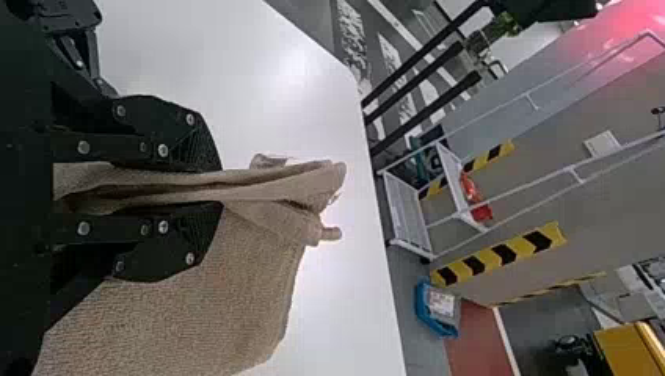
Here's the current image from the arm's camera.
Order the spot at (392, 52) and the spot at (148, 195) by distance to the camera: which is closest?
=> spot at (148, 195)
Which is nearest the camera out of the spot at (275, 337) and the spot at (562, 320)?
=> spot at (275, 337)
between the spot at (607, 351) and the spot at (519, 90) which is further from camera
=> spot at (607, 351)
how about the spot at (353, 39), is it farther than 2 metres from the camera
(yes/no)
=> Yes
